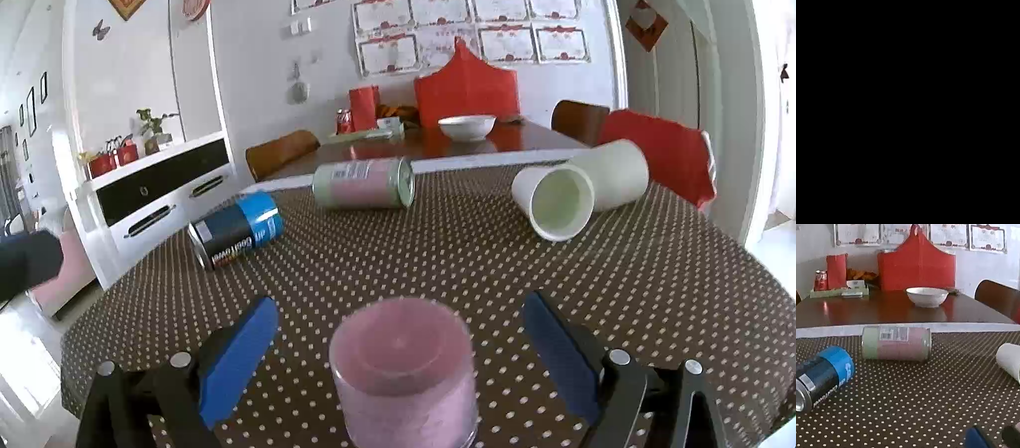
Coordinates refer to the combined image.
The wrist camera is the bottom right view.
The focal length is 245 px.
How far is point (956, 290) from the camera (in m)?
1.226
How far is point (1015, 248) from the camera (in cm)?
135.9
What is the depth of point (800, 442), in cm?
30.3
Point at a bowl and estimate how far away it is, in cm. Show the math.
Pixel: (927, 296)
Edges: (908, 297), (946, 297)
Apparent size = 946 - 908 = 38 px
Real size ≈ 15.2 cm
Distance = focal length * real size / apparent size = 245 * 15.2 / 38 = 98.0 cm
